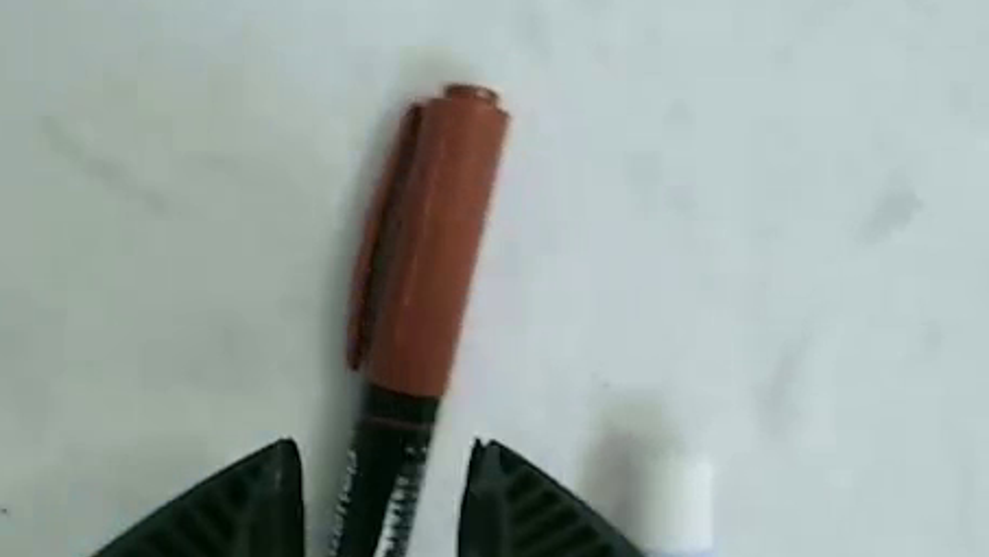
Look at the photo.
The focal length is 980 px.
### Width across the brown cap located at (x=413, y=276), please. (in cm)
1.7

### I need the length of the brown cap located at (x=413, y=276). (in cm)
4.5

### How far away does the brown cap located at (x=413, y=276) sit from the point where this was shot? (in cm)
14.3

